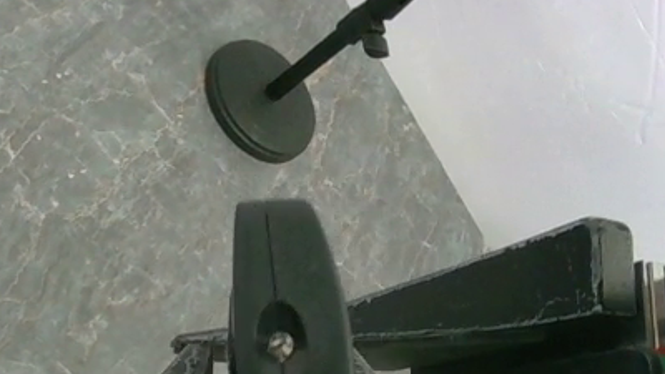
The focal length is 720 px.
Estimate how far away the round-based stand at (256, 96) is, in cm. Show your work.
True span ≈ 11.3 cm
Endpoints: (224, 45), (294, 156)
Span in pixels = √((294 − 224)² + (156 − 45)²) = 131 px
Depth = focal length × true span / span in pixels = 720 × 11.3 / 131 = 62.1 cm
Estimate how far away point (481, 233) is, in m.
0.87
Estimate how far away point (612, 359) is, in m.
0.15
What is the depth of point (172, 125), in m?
0.57
